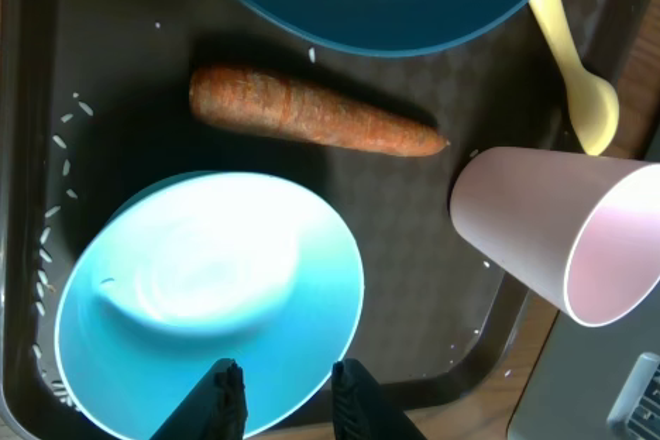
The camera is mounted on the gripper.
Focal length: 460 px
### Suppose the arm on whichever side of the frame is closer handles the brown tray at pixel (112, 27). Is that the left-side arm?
yes

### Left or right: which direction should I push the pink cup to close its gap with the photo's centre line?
left

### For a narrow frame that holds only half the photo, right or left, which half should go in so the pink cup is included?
right

